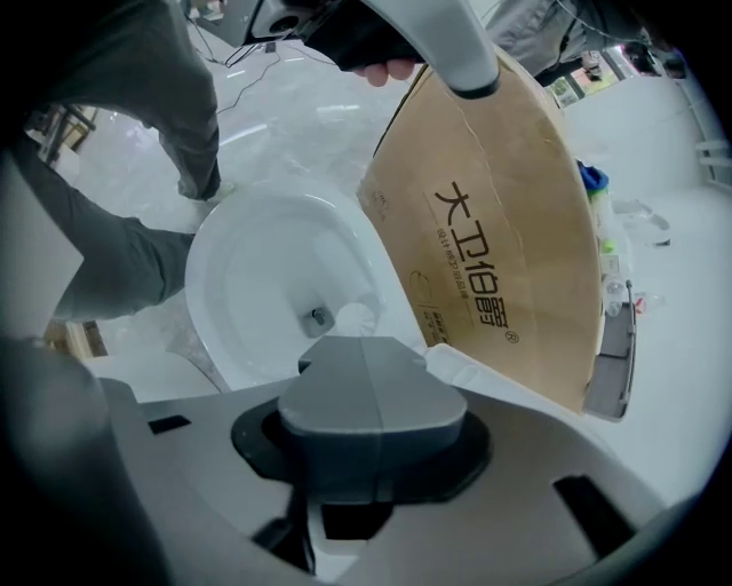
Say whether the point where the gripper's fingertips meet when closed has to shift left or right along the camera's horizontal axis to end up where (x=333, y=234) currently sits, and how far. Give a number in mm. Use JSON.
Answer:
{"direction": "left", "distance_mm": 60}

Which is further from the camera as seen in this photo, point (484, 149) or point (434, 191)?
point (434, 191)

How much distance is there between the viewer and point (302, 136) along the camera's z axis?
1.964ft

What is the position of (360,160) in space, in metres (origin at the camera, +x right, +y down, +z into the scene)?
(-0.025, -0.590, 0.677)

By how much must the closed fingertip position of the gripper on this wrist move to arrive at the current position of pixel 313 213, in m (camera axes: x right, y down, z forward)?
(-0.090, -0.197, 0.192)

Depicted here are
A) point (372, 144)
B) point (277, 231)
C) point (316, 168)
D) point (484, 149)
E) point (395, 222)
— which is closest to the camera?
point (484, 149)

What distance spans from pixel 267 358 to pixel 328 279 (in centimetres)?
22.5

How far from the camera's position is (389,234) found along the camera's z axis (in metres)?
0.598

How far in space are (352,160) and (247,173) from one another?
0.455m

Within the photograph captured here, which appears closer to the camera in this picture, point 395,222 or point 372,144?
point 395,222

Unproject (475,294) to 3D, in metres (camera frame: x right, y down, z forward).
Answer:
(0.261, 0.010, 0.375)

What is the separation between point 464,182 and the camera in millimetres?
269

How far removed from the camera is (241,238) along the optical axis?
0.927 feet

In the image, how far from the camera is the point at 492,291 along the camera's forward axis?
328 millimetres

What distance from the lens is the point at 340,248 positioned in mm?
354

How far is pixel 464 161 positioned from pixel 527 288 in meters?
0.258

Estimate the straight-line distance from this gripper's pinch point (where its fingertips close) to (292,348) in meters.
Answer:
0.342

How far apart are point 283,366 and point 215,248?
0.265m

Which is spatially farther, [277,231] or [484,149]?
[277,231]

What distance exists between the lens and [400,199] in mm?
454

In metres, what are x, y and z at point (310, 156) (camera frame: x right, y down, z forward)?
(-0.240, -0.578, 0.614)

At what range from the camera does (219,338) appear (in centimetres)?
23.1

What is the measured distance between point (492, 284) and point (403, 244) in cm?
30.7

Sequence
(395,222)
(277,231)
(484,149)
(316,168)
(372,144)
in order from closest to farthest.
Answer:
(484,149) < (277,231) < (395,222) < (316,168) < (372,144)

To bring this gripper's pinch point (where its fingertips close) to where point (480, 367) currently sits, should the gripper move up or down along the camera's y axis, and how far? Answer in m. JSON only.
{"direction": "down", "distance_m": 0.049}

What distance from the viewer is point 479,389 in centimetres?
16.8

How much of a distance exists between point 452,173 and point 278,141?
2.486ft
